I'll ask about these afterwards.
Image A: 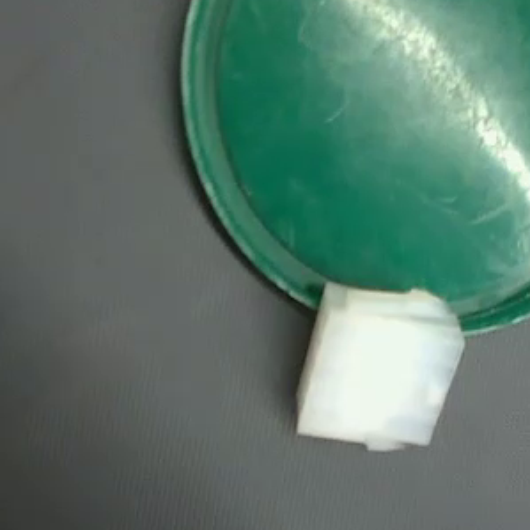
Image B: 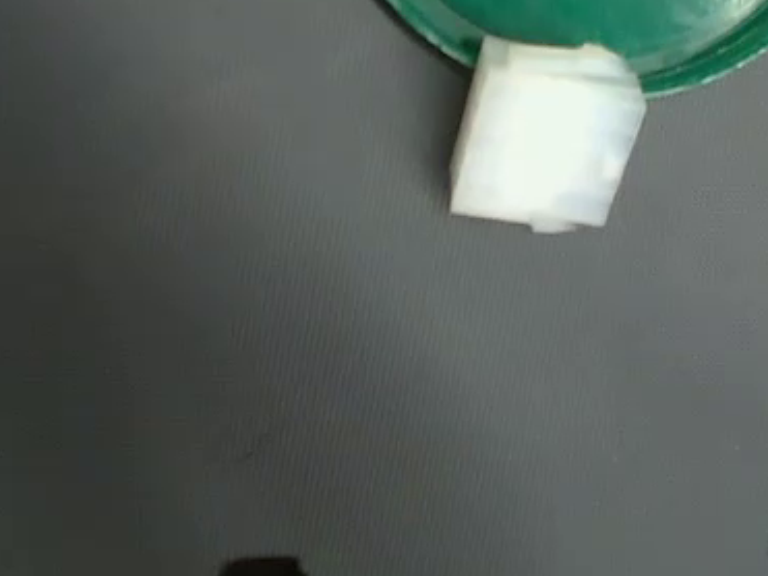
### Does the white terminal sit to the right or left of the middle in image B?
Right

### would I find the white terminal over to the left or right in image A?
Right

